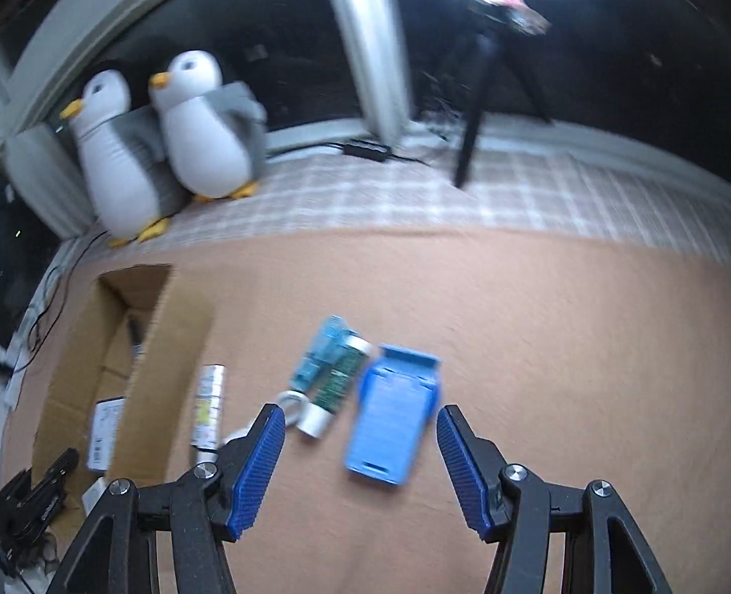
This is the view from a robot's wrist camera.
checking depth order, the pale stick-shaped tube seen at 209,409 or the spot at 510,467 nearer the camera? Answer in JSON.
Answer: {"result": "spot at 510,467"}
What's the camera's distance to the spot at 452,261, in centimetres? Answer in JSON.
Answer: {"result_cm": 24.2}
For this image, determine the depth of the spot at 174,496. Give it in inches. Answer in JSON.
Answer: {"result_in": 2.1}
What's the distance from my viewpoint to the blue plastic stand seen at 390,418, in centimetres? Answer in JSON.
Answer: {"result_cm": 16.8}
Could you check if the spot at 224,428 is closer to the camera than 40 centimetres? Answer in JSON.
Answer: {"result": true}
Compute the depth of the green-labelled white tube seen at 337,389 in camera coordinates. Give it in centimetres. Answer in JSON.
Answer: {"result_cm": 19.0}
